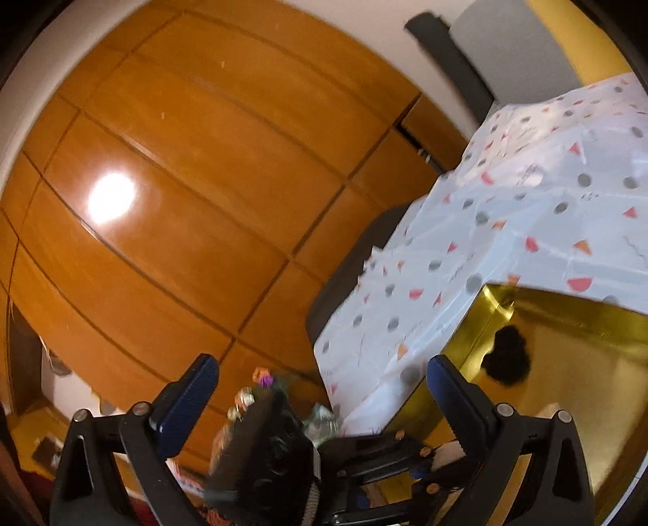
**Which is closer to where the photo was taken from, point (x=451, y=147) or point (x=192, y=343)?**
point (x=192, y=343)

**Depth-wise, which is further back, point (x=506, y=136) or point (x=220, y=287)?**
point (x=220, y=287)

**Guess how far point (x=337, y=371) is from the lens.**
0.529 metres

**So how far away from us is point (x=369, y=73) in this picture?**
0.900 metres

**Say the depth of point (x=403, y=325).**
0.444 metres

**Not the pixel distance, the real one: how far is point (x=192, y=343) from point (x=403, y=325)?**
0.859 metres

